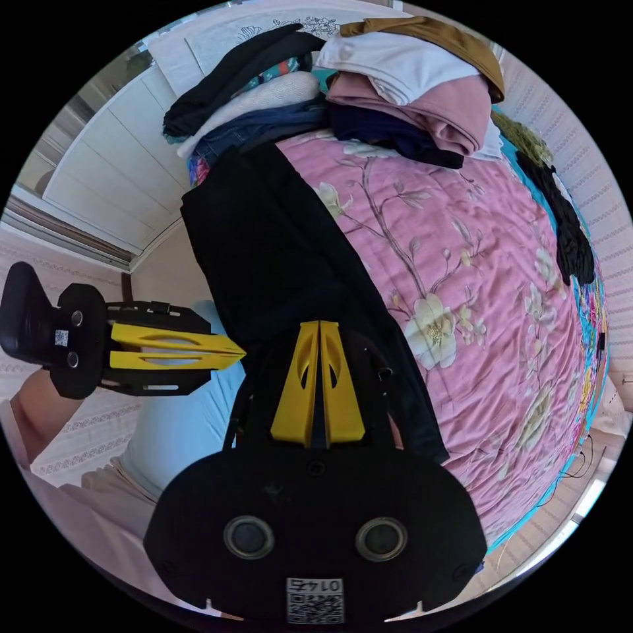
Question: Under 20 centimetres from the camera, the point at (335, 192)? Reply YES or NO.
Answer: NO

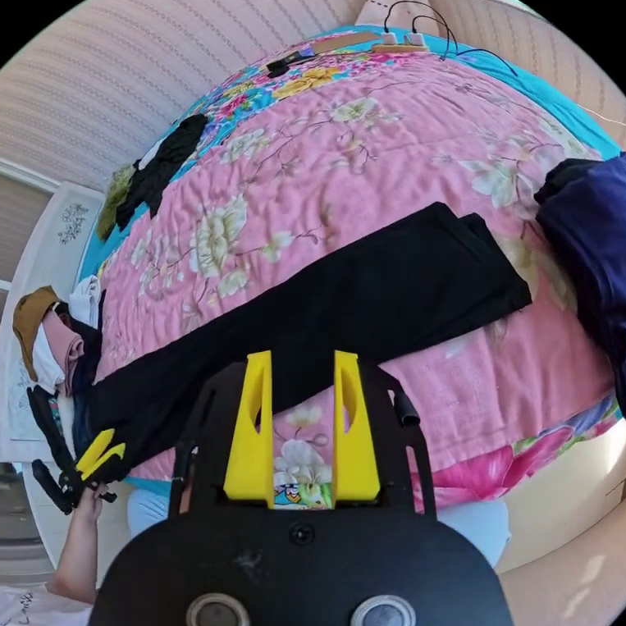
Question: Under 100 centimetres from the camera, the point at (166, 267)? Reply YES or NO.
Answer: YES

